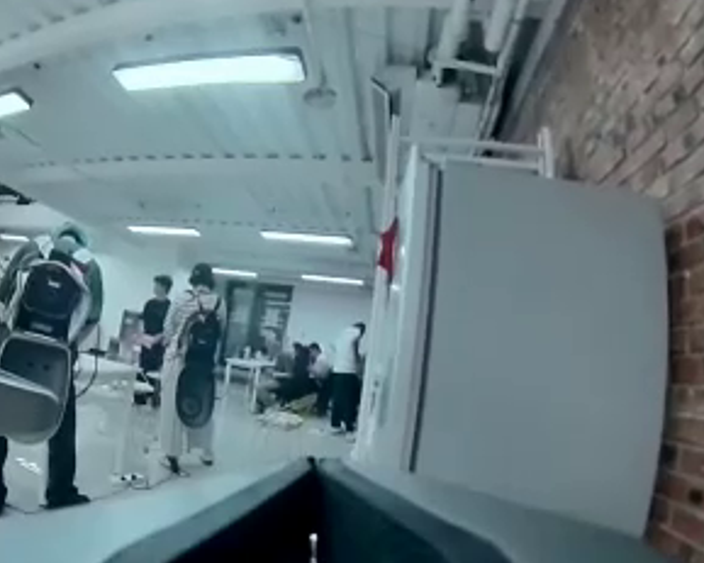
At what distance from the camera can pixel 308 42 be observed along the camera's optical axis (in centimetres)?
204.6

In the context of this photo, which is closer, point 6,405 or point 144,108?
point 6,405

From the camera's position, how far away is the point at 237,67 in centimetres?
177.0

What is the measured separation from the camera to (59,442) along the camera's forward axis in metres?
1.53

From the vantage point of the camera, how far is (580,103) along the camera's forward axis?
3.811 ft

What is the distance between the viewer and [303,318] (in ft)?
13.08

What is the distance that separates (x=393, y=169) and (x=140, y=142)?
3.21 meters

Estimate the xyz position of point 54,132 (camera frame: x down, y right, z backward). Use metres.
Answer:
(-1.607, -3.155, -3.054)

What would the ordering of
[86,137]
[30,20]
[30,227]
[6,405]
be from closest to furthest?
[6,405]
[30,20]
[86,137]
[30,227]

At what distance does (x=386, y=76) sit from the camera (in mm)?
2061

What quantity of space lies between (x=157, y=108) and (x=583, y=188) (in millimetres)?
3242

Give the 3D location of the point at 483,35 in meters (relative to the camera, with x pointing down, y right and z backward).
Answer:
(-1.229, 0.680, -1.607)

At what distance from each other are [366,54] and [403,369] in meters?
2.18

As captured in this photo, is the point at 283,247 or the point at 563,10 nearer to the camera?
the point at 563,10

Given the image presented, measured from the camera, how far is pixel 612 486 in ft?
1.84

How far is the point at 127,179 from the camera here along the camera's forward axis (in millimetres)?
3713

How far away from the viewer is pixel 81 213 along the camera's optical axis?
403.5 cm

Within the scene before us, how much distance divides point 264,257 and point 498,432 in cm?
368.5

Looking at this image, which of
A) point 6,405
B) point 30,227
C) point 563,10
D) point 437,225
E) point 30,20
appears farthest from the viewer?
point 30,227

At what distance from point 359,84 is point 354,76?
2.86 inches

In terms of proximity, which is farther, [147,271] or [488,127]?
[147,271]

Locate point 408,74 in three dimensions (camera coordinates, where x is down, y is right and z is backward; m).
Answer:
(-1.251, 0.355, -2.049)

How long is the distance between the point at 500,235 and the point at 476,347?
0.21 metres
